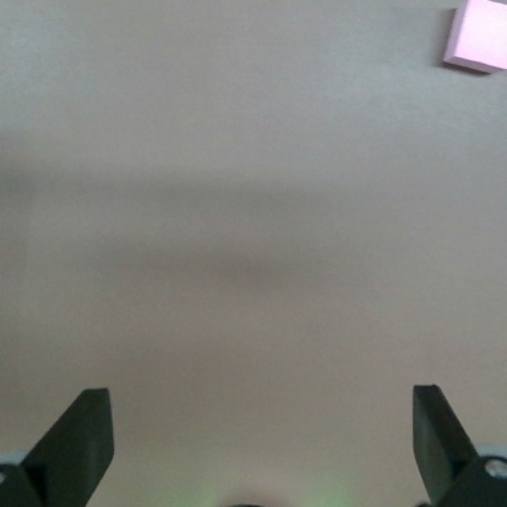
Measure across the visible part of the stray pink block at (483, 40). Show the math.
Physical size ≈ 6.9 cm
Endpoints: (476, 70), (494, 2)
Apparent size = √((494 − 476)² + (70 − 2)²) = 70 px
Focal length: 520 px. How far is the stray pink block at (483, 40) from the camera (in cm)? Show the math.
Distance from the camera = focal length × physical size ÷ apparent size = 520 × 6.9 ÷ 70 = 51.3 cm
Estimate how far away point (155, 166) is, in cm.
63.6
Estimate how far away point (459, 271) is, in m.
0.633
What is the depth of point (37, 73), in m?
0.625
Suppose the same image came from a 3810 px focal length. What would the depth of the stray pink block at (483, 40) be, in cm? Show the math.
Distance from the camera = focal length × physical size ÷ apparent size = 3810 × 6.9 ÷ 70 = 375.6 cm
